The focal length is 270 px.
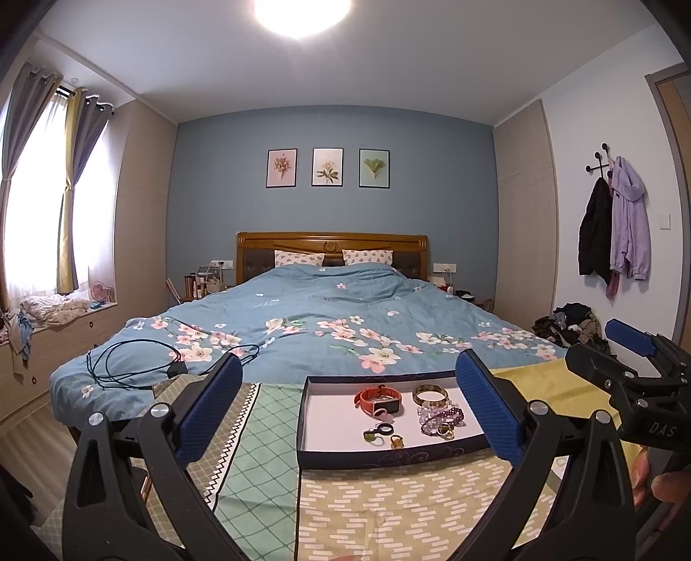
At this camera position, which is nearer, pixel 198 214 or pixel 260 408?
pixel 260 408

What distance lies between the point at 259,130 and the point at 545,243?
115.24 inches

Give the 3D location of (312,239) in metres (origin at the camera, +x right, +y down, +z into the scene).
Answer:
(-0.335, -0.351, 2.417)

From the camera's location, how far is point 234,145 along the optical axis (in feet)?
7.714

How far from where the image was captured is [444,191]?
246.9 cm

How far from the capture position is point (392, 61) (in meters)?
1.534

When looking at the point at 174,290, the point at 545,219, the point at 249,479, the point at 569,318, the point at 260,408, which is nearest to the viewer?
the point at 249,479

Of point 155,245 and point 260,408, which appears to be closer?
point 260,408

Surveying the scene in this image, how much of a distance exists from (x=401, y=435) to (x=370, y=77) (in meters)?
2.448

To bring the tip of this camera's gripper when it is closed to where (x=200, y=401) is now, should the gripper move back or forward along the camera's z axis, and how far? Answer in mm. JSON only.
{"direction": "back", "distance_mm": 56}

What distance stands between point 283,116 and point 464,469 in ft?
9.660

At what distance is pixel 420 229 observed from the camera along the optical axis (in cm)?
250.8

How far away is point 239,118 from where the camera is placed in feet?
7.593

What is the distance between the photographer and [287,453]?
26.9cm

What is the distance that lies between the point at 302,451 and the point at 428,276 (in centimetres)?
247.2

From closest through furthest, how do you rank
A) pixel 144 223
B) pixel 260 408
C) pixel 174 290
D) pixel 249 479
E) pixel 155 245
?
1. pixel 249 479
2. pixel 260 408
3. pixel 144 223
4. pixel 155 245
5. pixel 174 290

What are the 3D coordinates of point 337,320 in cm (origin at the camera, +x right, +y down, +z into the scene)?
(-4.0, 16.3, 101.5)

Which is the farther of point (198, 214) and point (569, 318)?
point (198, 214)

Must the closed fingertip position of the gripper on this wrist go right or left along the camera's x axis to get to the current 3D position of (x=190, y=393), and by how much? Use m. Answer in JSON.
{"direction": "left", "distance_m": 0.056}

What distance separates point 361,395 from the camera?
0.390 m

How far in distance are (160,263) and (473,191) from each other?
344.1 cm

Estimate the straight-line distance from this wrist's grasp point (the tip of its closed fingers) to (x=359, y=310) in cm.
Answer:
112.6

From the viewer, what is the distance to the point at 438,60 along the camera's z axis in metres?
1.429

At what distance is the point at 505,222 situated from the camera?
7.822 feet

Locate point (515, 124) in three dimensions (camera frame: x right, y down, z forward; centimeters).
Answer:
(168.5, -155.3, 195.5)

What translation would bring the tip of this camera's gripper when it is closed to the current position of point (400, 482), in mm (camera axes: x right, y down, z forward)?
(58, 192, 95)

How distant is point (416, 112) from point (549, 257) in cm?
194.5
